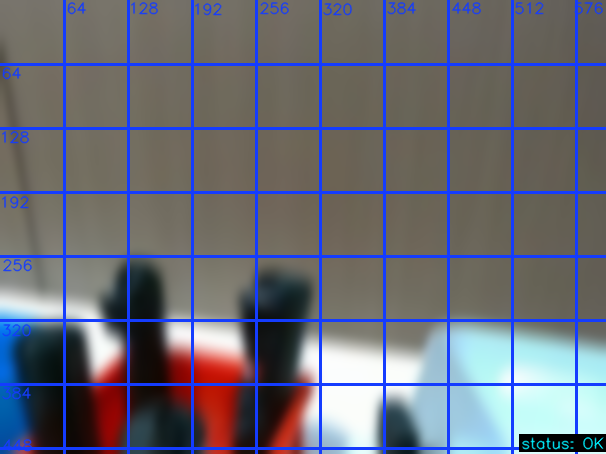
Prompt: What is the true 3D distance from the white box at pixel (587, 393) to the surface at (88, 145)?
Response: Approximately 57.3 centimeters.

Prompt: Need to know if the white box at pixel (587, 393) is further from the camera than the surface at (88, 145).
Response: No.

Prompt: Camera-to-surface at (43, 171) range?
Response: Approximately 66.8 centimeters.

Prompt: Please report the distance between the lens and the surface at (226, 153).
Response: Approximately 60.5 centimeters.

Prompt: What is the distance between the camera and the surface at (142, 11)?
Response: Approximately 57.7 centimeters.

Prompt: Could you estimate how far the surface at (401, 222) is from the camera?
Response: Approximately 58.4 centimeters.

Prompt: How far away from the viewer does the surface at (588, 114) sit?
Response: Approximately 51.4 centimeters.

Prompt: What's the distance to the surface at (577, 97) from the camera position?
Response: Approximately 51.2 centimeters.

